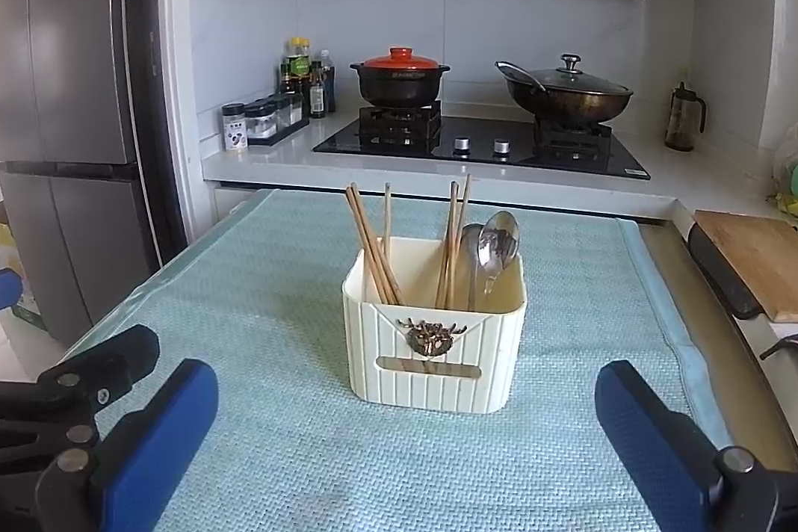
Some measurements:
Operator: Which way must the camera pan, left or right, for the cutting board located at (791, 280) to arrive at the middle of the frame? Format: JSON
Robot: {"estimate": "right"}
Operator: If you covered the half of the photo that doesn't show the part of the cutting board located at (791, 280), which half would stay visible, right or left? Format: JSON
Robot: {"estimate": "right"}
